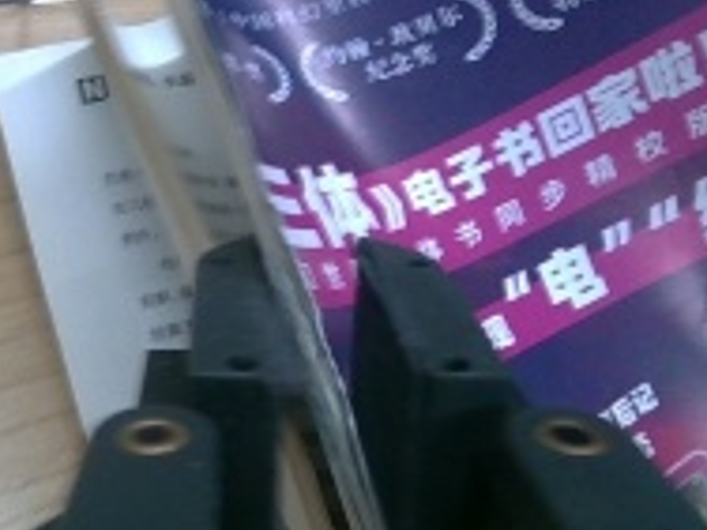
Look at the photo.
(1) In this photo, does the point at x=366, y=483 lie less than 2.6 inches from the point the shot was taken from?
Solution: no
(2) Depth estimate for the point at x=539, y=189, please. Measure in inches. Roughly is fine. Tell me briefly.
Solution: Maybe 6 inches.
(3) Camera-to-point at x=505, y=411 range, in inches? Roughly is fine. Answer in a sentence.
Solution: Its depth is about 3 inches.
